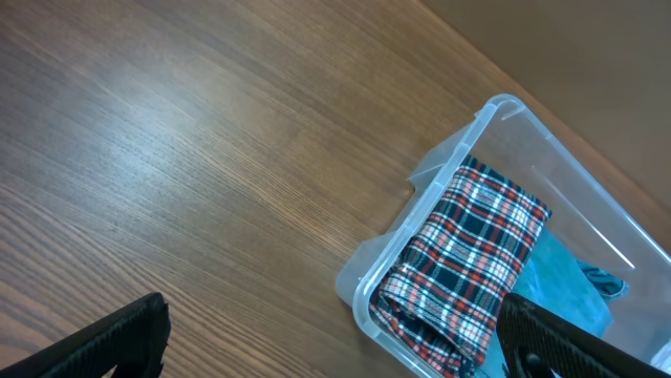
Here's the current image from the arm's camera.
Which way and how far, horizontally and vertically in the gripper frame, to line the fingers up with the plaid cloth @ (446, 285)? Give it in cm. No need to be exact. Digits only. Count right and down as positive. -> [12, 18]
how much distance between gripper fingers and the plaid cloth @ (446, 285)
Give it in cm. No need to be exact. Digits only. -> 30
